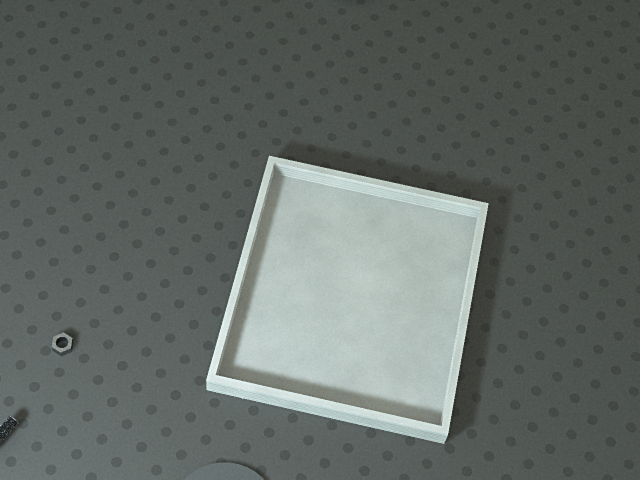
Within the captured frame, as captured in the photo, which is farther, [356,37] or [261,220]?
[356,37]

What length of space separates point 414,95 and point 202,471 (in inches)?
16.59

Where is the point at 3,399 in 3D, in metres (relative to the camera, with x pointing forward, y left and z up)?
(1.056, 0.260, -0.131)

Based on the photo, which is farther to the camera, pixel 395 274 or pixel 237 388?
pixel 395 274

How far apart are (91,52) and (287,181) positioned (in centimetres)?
23.4

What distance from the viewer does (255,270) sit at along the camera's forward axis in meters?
1.125

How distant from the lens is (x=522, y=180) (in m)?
1.191

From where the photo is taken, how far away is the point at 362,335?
110.1 cm

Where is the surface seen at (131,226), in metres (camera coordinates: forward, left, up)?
(1.141, 0.167, 0.012)

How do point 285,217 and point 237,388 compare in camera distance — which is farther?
point 285,217

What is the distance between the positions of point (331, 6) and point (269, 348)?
37.6 cm

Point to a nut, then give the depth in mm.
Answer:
[60,339], 1080 mm

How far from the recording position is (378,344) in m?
1.098

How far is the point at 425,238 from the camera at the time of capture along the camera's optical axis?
3.777 ft

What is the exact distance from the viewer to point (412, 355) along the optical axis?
109.5 centimetres

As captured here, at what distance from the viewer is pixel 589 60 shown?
4.144 feet

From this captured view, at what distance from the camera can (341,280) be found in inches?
44.31

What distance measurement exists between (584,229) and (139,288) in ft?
1.325
